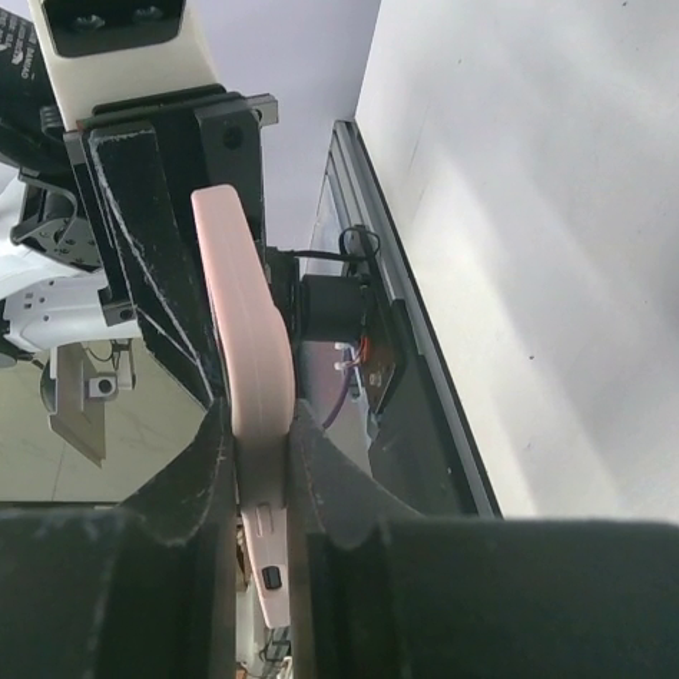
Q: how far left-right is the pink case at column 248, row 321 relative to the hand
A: 0.3 cm to the left
